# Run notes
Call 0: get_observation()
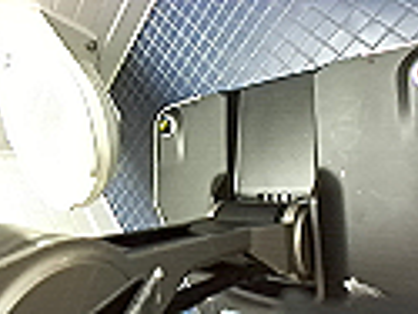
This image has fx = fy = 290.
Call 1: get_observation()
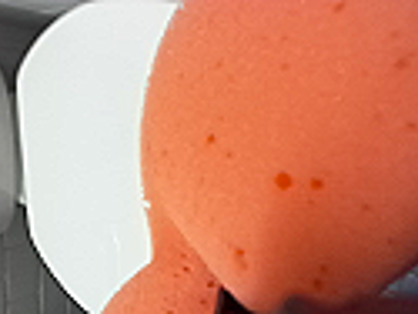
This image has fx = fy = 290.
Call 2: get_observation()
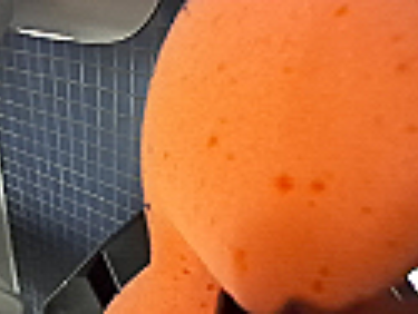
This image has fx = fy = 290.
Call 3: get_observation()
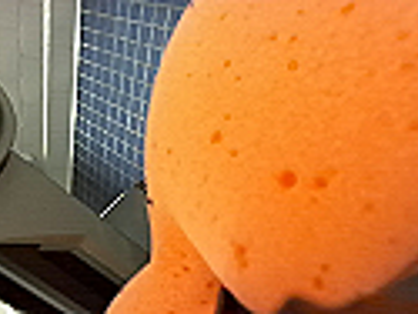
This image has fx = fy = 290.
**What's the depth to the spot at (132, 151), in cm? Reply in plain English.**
The spot at (132, 151) sits 93.6 centimetres from the camera.

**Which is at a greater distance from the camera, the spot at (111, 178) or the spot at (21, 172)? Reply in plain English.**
Of the spot at (111, 178) and the spot at (21, 172), the one sitting further away is the spot at (111, 178).

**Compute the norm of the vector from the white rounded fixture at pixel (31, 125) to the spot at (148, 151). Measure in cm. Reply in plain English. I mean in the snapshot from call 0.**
Going straight from the white rounded fixture at pixel (31, 125) to the spot at (148, 151) covers 44.4 centimetres.

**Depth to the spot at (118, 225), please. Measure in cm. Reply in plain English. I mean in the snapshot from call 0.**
The spot at (118, 225) sits 137.1 centimetres from the camera.

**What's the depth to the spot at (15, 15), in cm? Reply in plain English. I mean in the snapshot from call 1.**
The distance from the camera to the spot at (15, 15) comes out to 53.7 centimetres.

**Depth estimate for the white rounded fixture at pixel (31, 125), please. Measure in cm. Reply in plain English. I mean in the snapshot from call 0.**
The z-distance from the camera to the white rounded fixture at pixel (31, 125) is 89.4 centimetres.

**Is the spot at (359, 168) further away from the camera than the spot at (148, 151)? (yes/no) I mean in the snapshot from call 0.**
no

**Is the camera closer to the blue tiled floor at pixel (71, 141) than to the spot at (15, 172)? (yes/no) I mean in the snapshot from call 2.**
yes

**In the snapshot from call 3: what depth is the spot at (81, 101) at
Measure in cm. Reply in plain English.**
Seen from the camera, the spot at (81, 101) lies at a depth of 107.0 centimetres.

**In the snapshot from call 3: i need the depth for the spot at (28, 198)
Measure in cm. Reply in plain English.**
The camera sees the spot at (28, 198) at a depth of 23.5 centimetres.

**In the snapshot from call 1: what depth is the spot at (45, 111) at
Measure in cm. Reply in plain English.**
Relative to the camera, the spot at (45, 111) sits at a depth of 41.6 centimetres.

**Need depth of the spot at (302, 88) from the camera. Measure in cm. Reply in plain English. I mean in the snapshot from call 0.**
In camera coordinates, the spot at (302, 88) has a depth of 57.5 centimetres.

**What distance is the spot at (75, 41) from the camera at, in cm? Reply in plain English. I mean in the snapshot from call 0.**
The estimated depth of the spot at (75, 41) from the camera is 107.9 centimetres.

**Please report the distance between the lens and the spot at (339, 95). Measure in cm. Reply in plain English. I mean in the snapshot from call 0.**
The spot at (339, 95) lies at roughly 48.8 centimetres from the camera.

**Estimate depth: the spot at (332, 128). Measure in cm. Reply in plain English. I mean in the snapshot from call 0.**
The depth at the spot at (332, 128) is 49.4 centimetres.

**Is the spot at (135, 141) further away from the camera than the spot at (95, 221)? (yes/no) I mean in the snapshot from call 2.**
no

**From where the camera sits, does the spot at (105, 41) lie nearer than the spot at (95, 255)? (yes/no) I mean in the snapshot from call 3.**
no

